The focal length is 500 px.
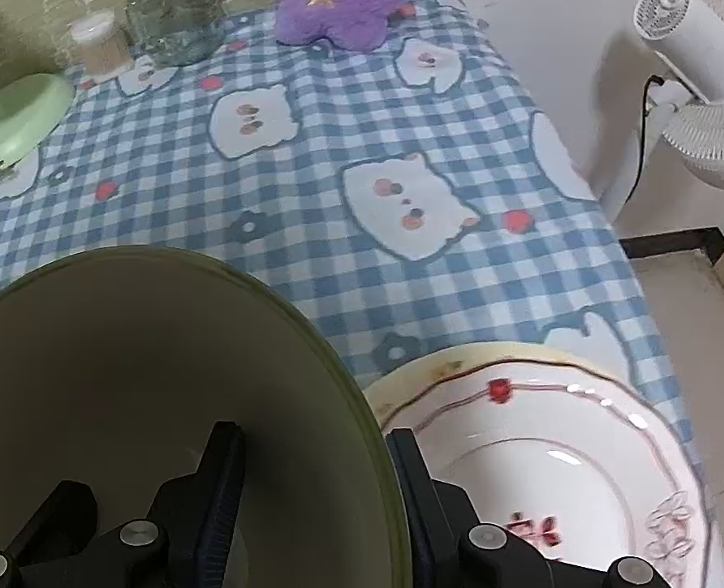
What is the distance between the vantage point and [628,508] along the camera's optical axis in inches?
7.90

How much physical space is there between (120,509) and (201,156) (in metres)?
0.330

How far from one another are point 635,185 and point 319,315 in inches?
22.95

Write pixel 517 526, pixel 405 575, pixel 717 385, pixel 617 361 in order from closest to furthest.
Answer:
pixel 405 575 < pixel 517 526 < pixel 617 361 < pixel 717 385

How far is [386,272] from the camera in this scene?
318mm

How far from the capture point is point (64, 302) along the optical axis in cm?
10.4

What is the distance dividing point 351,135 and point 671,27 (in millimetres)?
400

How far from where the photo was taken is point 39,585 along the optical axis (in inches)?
2.32

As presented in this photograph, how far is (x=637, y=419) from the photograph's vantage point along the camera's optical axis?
0.206 m

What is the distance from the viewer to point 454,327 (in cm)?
29.4

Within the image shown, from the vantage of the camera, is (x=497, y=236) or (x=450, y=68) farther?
(x=450, y=68)

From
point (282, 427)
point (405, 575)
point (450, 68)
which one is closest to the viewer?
point (405, 575)

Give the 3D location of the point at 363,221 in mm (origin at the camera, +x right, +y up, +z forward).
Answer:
(1, 50, 343)

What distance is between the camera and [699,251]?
3.926 feet

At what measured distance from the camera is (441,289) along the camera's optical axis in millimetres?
310

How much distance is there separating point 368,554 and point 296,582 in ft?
0.135

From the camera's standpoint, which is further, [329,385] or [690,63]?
[690,63]

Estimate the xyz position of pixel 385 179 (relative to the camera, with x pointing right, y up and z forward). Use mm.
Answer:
(18, 84, 363)

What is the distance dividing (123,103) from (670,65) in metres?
0.624

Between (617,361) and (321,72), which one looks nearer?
(617,361)

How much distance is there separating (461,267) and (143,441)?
0.239 metres

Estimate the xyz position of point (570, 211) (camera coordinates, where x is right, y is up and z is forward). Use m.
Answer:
(0.152, 0.061, 0.339)

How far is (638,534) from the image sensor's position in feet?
0.629
